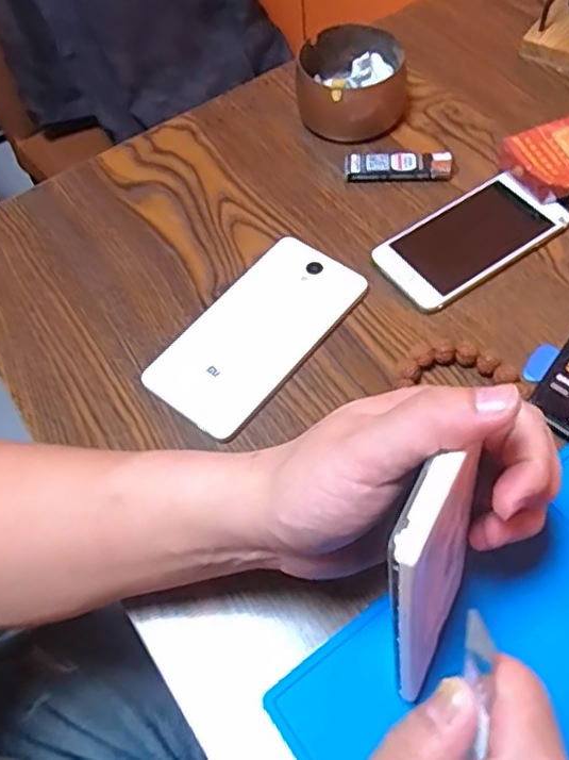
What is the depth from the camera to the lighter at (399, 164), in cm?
51.8
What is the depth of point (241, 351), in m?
0.44
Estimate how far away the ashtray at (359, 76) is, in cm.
54.5
